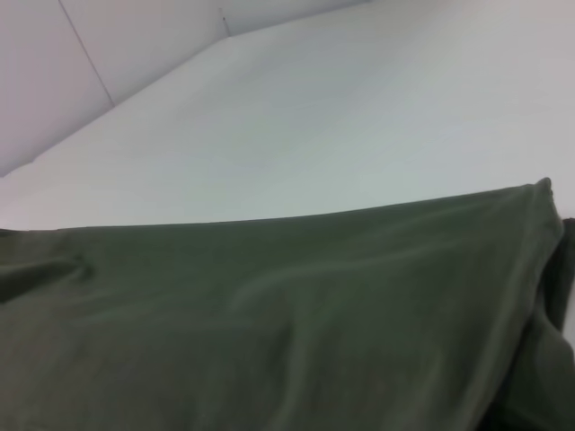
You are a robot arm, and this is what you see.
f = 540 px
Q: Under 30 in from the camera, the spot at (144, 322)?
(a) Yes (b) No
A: a
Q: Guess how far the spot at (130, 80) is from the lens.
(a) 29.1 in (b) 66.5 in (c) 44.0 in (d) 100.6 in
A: c
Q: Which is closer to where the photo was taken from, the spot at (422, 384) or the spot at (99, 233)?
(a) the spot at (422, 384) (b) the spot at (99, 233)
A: a
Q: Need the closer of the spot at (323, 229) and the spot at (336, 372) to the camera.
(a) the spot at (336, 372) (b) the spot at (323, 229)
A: a
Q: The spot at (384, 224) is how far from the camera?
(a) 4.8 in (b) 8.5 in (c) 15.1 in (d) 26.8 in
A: c
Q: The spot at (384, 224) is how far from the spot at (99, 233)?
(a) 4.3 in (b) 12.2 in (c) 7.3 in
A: b
